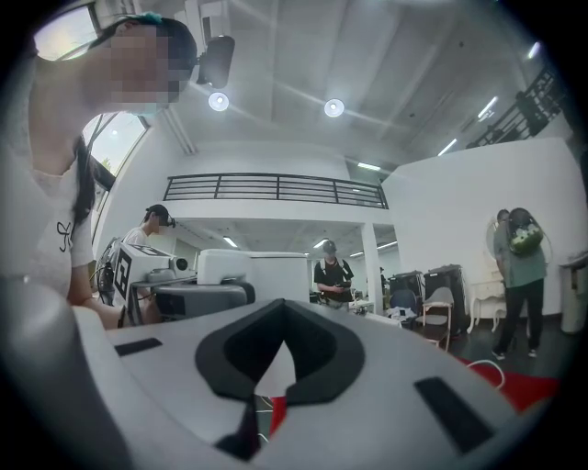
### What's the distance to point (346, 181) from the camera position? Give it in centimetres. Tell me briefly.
The camera is 363 cm from point (346, 181).

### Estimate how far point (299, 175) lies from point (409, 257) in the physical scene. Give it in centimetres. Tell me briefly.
That's roughly 338 cm.

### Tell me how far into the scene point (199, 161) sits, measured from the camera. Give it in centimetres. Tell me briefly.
Its depth is about 333 cm.

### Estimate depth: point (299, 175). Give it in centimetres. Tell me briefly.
Depth: 349 cm.

